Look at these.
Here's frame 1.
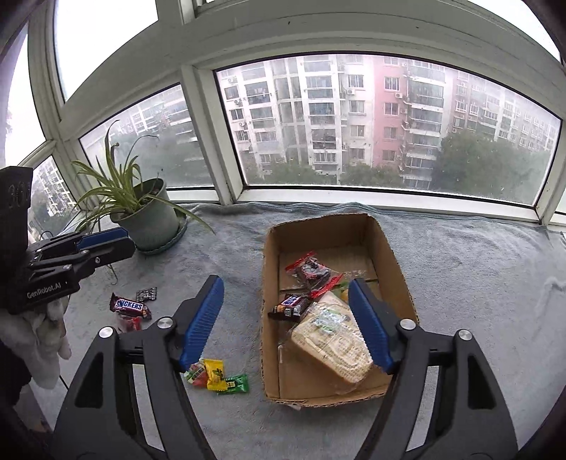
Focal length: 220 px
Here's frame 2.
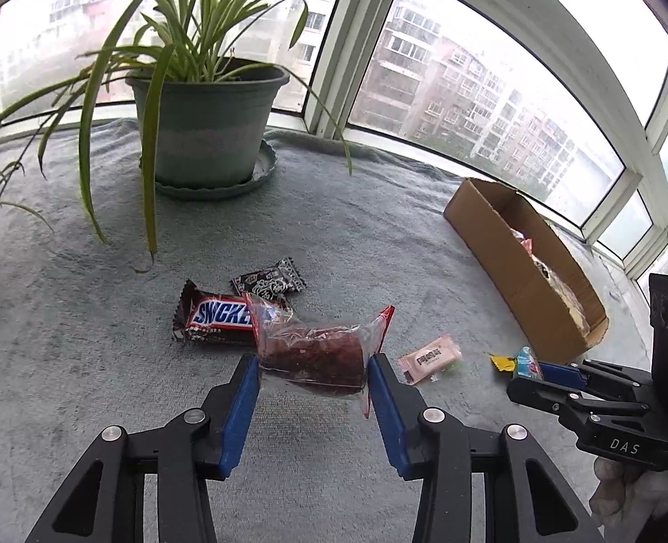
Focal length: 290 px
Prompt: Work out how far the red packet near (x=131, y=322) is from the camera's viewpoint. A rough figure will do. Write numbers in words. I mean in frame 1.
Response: twenty-six centimetres

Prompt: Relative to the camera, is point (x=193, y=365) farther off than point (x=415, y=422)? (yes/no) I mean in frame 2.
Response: yes

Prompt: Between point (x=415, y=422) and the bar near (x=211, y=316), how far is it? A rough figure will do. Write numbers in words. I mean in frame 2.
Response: thirteen centimetres

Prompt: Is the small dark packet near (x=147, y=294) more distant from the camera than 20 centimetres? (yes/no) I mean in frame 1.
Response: yes

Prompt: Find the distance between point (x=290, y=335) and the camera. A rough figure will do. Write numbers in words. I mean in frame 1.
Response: twenty-four centimetres

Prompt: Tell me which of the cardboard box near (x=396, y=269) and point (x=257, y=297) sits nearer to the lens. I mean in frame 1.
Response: the cardboard box near (x=396, y=269)

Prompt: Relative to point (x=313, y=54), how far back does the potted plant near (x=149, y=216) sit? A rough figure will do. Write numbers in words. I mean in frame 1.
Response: nine centimetres

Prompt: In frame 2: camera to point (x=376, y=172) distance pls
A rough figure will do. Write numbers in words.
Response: thirty-eight centimetres

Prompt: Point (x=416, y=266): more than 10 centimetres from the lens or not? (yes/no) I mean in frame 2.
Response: yes

